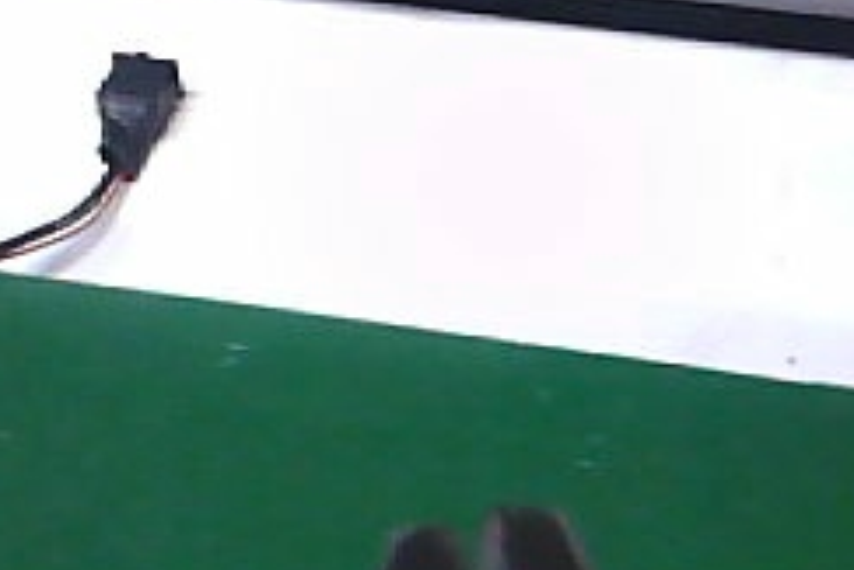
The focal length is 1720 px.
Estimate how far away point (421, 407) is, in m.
0.360
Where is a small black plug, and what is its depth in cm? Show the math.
Pixel: (141, 89)
Opposite edges: (108, 167), (156, 58)
Size in the image = √((156 − 108)² + (167 − 58)²) = 119 px
Actual size ≈ 3.7 cm
Depth = focal length × actual size / size in the image = 1720 × 3.7 / 119 = 53.5 cm
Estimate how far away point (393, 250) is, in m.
0.479
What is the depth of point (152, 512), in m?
0.346
